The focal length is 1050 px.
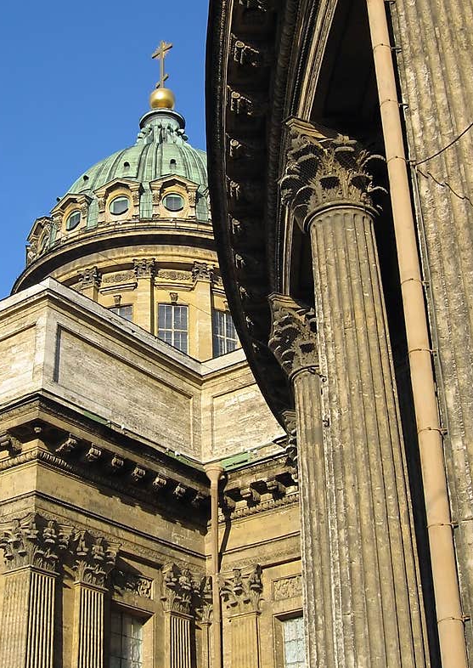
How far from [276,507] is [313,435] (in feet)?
36.6

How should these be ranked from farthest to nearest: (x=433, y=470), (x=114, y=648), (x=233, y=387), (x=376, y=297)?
(x=233, y=387)
(x=114, y=648)
(x=376, y=297)
(x=433, y=470)

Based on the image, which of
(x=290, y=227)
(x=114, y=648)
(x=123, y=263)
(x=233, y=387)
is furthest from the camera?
(x=123, y=263)

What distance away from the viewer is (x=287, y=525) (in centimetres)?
2493

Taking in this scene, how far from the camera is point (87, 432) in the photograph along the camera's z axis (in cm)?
2271

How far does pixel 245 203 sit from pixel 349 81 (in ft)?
13.2

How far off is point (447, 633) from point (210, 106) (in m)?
10.2

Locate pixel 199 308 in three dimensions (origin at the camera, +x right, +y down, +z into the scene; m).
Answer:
(-1.35, -0.92, 38.62)

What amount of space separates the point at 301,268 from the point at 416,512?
149 inches

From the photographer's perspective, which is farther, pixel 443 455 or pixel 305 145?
pixel 305 145

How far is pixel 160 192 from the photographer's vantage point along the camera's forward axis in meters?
43.1

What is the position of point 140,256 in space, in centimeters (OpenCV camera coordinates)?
(-365, -296, 3978)

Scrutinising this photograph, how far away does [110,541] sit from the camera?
75.5ft

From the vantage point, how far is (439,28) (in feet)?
27.9

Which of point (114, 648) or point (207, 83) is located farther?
point (114, 648)

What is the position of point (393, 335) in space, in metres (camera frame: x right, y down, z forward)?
(2.30, 0.02, 15.49)

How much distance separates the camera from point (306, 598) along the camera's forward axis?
13.2 m

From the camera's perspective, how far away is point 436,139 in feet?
26.8

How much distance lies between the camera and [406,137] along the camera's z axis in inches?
358

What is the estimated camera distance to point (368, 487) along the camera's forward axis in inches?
422

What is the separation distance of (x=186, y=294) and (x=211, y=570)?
49.9ft

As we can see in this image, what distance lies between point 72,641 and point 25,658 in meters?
1.58

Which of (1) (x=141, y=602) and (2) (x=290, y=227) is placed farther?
(1) (x=141, y=602)
